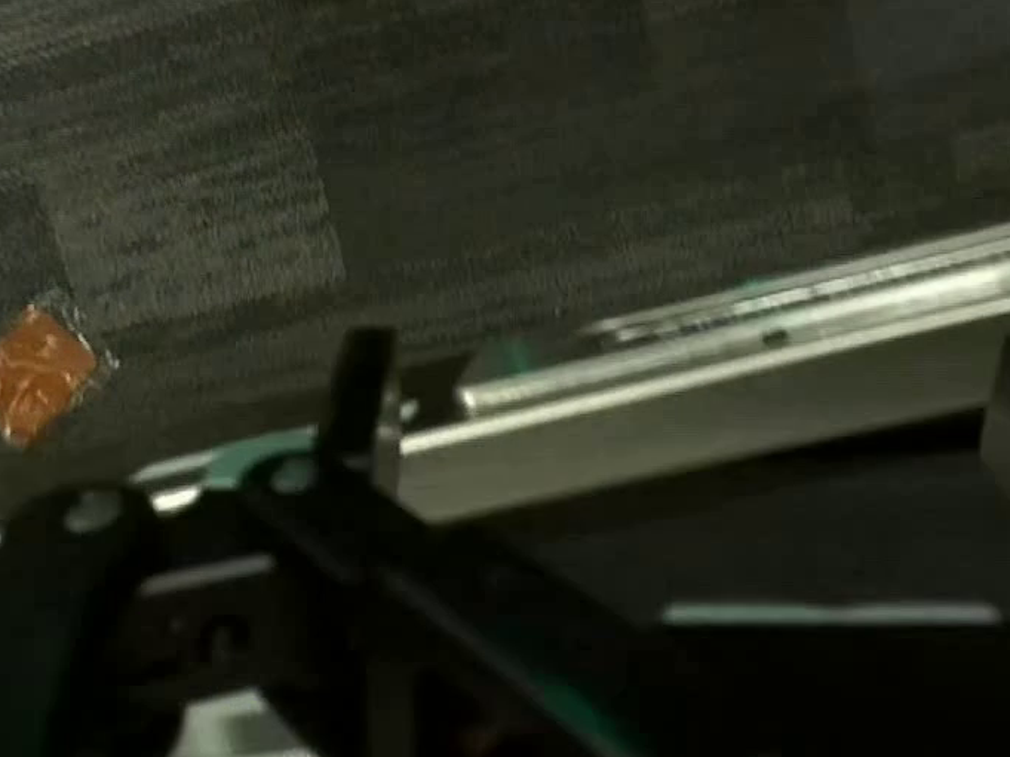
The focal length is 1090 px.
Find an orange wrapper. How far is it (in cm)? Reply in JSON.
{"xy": [31, 374], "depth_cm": 133.9}
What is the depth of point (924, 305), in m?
0.249
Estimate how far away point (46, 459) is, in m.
1.354
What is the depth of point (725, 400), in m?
0.248
